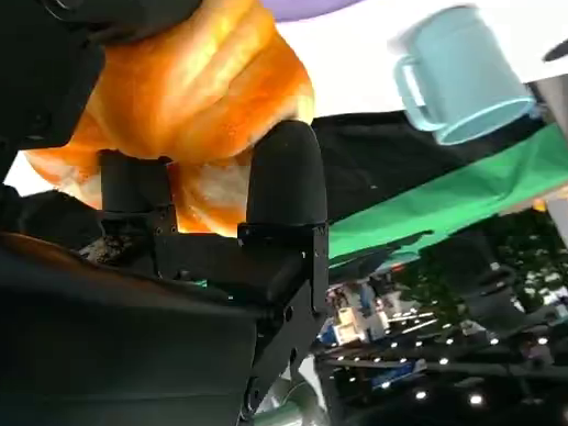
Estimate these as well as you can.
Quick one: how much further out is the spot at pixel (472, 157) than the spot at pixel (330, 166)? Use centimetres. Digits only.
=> 12.7
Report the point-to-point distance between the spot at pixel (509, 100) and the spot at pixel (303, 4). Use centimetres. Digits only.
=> 17.3
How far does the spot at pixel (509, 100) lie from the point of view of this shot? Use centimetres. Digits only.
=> 32.0
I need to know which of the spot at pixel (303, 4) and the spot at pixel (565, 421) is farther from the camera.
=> spot at pixel (565, 421)
